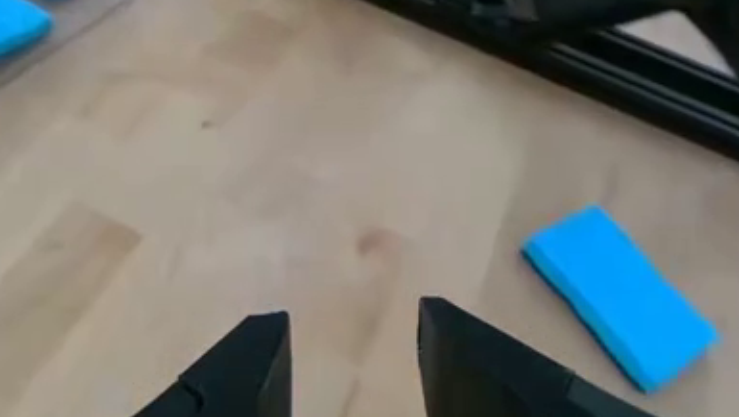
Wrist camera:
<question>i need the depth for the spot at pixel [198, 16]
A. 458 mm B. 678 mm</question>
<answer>A.</answer>
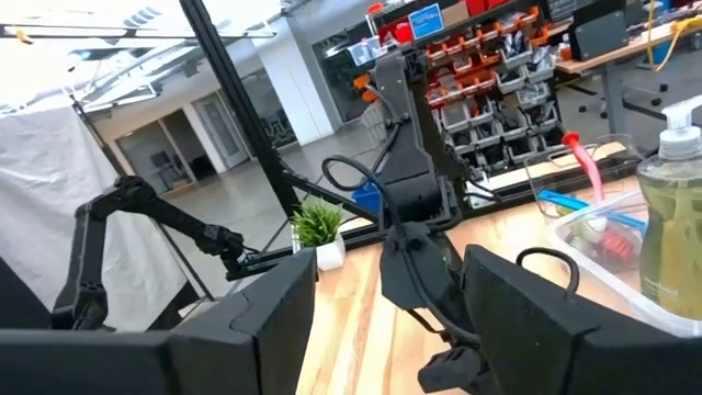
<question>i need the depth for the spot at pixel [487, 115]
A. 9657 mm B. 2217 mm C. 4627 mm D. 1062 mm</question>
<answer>B.</answer>
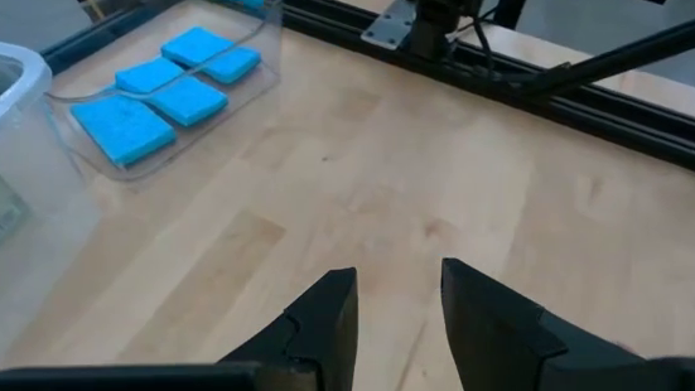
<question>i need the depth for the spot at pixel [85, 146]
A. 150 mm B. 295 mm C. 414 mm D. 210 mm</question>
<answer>C.</answer>
